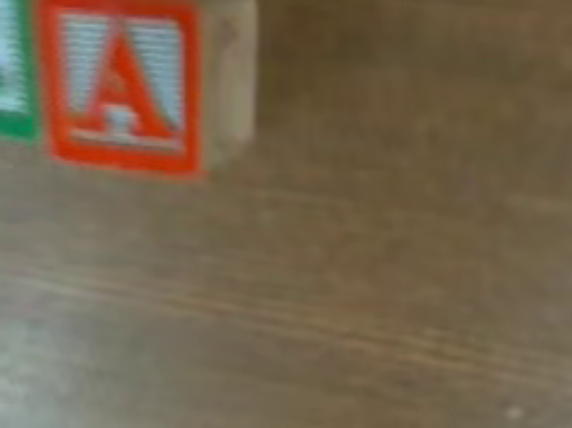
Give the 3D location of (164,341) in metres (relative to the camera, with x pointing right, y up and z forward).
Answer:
(-0.029, -0.031, 0.191)

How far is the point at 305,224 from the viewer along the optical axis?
0.560 feet

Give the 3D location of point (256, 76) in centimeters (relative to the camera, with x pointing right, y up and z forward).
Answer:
(-0.6, 2.7, 16.3)

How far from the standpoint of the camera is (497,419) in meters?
0.173

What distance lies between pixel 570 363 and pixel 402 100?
66 mm

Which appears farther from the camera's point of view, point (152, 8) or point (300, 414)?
point (300, 414)

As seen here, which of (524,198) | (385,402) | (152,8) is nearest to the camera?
(152,8)

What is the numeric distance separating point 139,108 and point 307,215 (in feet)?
0.152

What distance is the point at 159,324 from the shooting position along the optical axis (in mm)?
190

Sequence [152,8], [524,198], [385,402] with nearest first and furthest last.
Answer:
[152,8] < [524,198] < [385,402]

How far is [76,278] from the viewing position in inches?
7.57

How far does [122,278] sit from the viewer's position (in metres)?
0.188

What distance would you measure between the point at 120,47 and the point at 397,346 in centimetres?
8.6

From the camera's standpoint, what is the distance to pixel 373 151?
16.1cm

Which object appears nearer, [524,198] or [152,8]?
[152,8]

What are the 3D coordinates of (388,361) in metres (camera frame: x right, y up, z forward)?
(0.023, -0.033, 0.176)

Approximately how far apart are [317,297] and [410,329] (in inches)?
0.85

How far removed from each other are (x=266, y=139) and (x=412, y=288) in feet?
0.145

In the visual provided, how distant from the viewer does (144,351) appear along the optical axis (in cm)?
19.4

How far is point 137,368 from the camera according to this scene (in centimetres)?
19.6

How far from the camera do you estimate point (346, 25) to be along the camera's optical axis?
0.155 meters

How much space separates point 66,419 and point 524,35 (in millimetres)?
148

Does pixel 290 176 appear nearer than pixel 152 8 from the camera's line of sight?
No
